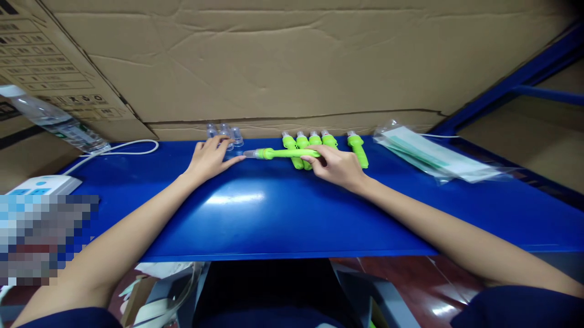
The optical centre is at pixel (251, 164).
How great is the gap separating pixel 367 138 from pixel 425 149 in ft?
0.419

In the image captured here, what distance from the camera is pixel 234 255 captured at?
23.4 centimetres

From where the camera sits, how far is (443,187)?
314mm

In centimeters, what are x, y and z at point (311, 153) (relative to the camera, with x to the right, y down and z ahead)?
(11.4, -2.8, 27.4)

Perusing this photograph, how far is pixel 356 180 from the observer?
0.815ft

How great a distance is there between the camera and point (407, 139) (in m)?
0.392

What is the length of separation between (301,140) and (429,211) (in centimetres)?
29.4

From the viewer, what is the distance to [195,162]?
30.1 cm

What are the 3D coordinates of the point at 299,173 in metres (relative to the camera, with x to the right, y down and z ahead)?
(0.117, 0.027, 0.354)

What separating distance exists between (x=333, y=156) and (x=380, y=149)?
30.2cm

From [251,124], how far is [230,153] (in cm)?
13.9

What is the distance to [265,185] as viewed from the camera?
1.072ft

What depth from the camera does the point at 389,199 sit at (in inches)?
9.37

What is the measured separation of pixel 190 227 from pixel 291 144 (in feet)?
1.139

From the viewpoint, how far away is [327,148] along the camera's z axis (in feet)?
0.837

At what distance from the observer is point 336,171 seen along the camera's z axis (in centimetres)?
24.6

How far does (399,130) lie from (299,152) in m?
0.365

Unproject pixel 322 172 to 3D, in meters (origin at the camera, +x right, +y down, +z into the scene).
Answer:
(0.131, 0.018, 0.266)
